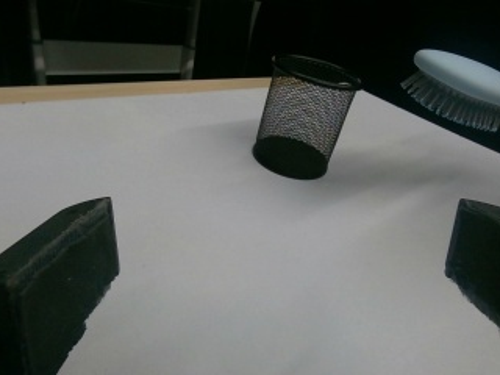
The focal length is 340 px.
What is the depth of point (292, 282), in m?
0.23
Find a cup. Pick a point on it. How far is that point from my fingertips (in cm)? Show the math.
Where the fingertips would meet: pixel (280, 210), depth ≈ 11.4 cm
Cup: pixel (314, 88), depth ≈ 28.9 cm
Ahead = object depth - fingertip depth = 28.9 - 11.4 = 17.5 cm
Right of the fingertips ≈ 4.4 cm
Down from the fingertips ≈ -9.2 cm
Straight-line distance = √(ahead² + right² + down²) = √(17.5² + 4.4² + (-9.2)²) = 20.3 cm
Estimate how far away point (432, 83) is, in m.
0.29
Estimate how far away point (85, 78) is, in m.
1.67
